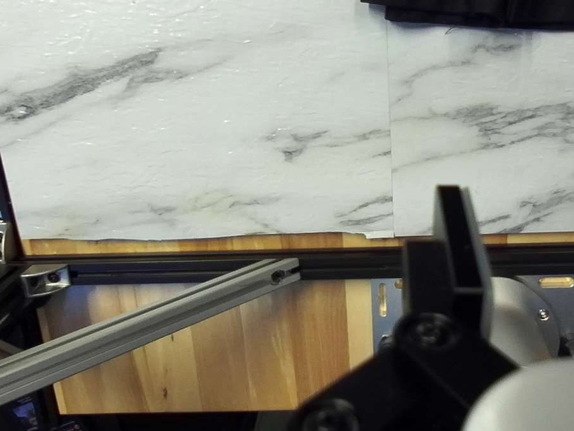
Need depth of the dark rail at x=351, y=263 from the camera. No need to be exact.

I'd estimate 54 cm.

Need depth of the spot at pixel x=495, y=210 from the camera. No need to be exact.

I'd estimate 51 cm.

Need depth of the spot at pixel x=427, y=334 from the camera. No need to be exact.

I'd estimate 10 cm.

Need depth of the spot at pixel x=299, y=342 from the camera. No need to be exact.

I'd estimate 59 cm.

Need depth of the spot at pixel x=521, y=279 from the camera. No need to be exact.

I'd estimate 53 cm.

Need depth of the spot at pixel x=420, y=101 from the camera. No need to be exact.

I'd estimate 49 cm.

